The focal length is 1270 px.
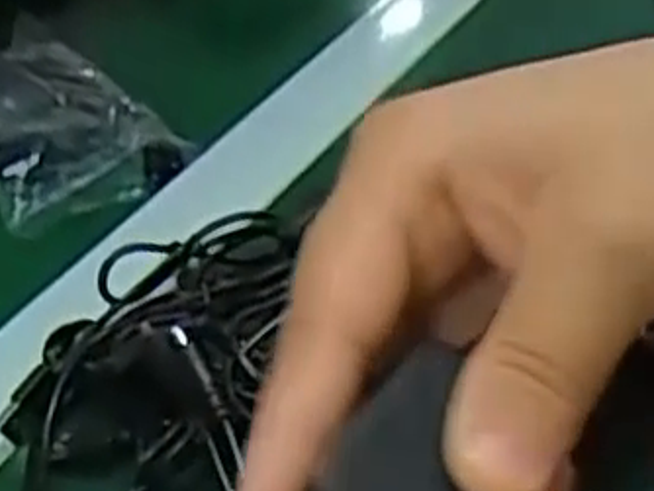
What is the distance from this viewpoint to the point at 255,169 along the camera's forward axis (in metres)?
0.715

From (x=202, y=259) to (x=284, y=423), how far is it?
29.1 cm

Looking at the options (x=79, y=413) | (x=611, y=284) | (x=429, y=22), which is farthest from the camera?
(x=429, y=22)

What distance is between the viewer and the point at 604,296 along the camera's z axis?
0.671 feet

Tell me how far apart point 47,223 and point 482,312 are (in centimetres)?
35.3

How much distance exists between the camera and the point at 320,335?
21.4 cm

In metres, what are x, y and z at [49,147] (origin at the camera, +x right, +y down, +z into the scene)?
(-0.128, -0.045, 0.607)

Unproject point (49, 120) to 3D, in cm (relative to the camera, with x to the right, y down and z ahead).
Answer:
(-13.2, -5.9, 62.4)

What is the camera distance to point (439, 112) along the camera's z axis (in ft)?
0.729

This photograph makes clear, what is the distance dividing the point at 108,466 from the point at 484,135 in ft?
0.813

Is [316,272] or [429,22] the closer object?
[316,272]

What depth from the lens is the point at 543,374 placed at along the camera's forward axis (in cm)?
20.6

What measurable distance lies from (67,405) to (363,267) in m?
0.264

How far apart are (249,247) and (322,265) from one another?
0.281 metres

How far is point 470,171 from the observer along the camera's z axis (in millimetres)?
218

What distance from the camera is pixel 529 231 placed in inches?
8.47

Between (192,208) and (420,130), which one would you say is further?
(192,208)

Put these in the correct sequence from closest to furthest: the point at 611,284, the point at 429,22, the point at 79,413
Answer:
the point at 611,284 < the point at 79,413 < the point at 429,22

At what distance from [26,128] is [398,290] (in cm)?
43.8

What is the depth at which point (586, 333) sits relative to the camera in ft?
0.673

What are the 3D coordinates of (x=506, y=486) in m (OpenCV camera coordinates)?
(0.029, 0.039, 0.203)

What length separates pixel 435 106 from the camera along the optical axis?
22.3cm
